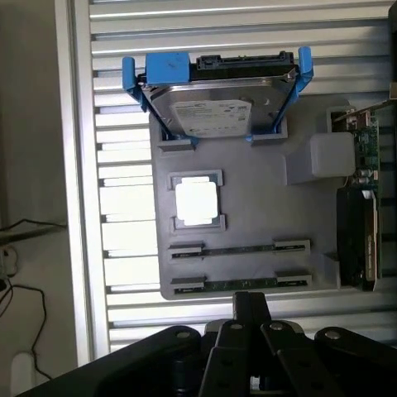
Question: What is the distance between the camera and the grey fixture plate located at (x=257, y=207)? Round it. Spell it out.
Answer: thirty-five centimetres

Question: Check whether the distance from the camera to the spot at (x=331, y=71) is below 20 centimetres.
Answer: no

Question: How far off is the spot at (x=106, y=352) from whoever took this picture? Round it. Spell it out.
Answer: thirty-seven centimetres

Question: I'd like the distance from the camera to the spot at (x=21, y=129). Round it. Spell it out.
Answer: one hundred twenty-eight centimetres

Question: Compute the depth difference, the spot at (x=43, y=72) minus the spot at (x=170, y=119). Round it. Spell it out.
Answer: one hundred centimetres

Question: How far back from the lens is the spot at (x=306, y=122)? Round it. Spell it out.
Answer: thirty-four centimetres

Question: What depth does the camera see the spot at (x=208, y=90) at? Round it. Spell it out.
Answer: twenty-one centimetres

